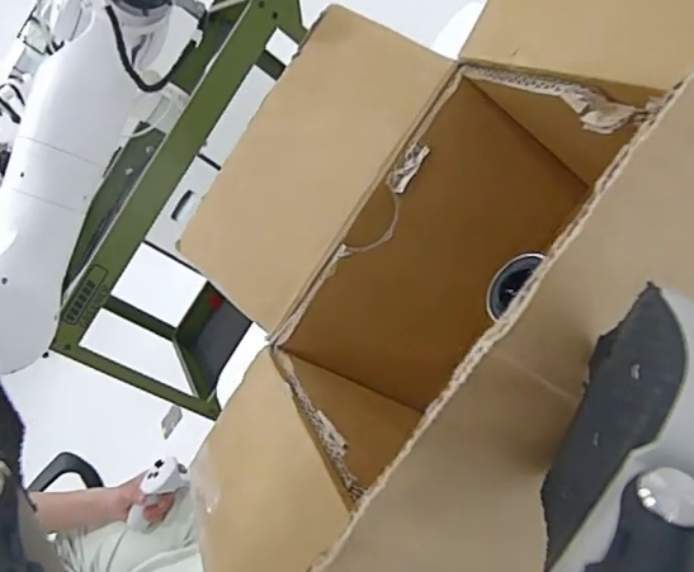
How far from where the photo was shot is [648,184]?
0.373 ft

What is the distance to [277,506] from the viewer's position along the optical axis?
336 mm

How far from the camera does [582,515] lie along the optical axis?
0.083m

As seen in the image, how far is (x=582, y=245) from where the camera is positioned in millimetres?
116

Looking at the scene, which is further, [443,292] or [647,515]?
[443,292]

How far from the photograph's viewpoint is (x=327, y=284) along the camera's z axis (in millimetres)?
414

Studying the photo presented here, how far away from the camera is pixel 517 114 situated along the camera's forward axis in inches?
15.72

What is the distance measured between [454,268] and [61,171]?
0.348m

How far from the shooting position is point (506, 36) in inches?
13.89

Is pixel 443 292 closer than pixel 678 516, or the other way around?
pixel 678 516

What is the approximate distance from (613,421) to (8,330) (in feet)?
1.797

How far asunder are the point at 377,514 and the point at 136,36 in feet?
1.658

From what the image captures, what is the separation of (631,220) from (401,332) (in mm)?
344

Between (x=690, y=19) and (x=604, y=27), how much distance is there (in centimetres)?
4.8

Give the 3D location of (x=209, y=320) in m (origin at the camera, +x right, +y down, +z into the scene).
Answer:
(-0.305, 0.074, 1.310)

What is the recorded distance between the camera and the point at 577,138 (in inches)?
14.33

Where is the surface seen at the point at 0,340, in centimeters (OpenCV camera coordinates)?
(-30.7, 4.8, 51.5)

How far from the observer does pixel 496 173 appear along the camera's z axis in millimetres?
431

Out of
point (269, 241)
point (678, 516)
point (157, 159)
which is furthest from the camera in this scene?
point (157, 159)

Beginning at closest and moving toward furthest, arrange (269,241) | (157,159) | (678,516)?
(678,516) → (269,241) → (157,159)

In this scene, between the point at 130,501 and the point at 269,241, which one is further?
the point at 130,501

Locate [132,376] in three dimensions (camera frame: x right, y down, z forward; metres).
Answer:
(-0.354, 0.146, 0.971)

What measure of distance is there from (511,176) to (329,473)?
9.77 inches
